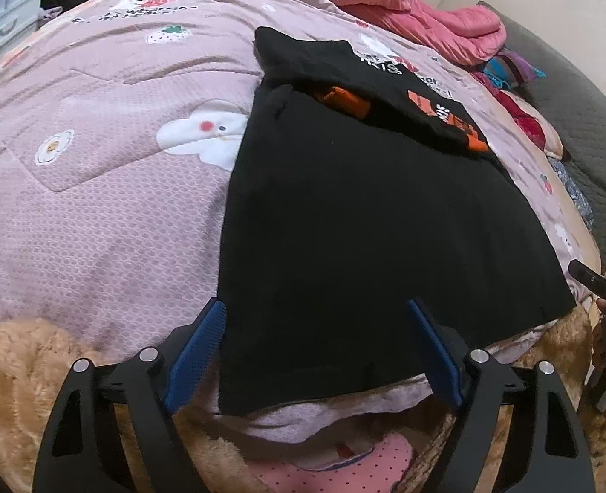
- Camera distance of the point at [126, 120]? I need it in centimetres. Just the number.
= 14.3
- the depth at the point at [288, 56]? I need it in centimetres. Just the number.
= 23.3
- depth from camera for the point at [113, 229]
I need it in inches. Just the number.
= 4.5
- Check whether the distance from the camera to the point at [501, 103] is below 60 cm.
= no
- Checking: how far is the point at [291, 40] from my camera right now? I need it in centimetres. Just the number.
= 27.5
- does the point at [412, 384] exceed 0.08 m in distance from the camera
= yes
